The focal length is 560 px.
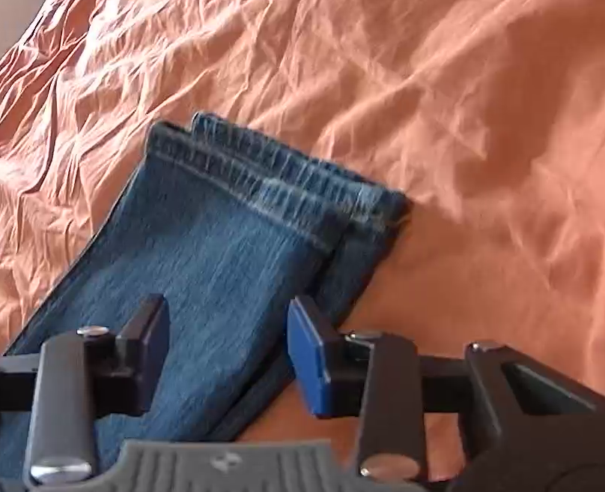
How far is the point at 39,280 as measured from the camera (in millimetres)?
386

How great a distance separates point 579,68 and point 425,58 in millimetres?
73

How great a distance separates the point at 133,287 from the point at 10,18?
1.517 metres

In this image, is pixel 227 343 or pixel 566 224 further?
pixel 227 343

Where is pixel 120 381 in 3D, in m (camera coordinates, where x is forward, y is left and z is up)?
(0.089, 0.030, -0.024)

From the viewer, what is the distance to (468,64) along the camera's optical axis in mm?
209

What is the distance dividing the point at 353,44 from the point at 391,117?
0.184 feet

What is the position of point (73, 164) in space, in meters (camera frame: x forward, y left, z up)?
(0.422, 0.184, 0.063)

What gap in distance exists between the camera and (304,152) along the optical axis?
25.9cm

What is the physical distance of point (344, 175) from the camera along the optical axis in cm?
23.1

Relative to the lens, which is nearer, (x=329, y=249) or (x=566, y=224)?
(x=566, y=224)

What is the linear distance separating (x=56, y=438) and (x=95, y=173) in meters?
0.339

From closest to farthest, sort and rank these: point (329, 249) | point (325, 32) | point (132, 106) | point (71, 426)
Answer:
point (71, 426), point (329, 249), point (325, 32), point (132, 106)

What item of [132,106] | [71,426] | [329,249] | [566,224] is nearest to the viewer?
[71,426]

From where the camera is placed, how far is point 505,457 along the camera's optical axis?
2.44 inches

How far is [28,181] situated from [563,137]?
0.466 m

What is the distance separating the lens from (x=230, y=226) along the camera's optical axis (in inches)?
10.36

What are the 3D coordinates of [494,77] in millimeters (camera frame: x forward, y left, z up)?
(198, -75, 62)

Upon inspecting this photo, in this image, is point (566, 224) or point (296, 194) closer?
point (566, 224)

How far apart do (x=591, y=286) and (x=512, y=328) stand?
29 millimetres

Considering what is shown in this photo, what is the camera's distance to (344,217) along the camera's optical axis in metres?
0.218

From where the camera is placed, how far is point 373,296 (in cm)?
20.7

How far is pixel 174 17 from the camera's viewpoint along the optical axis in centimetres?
43.3
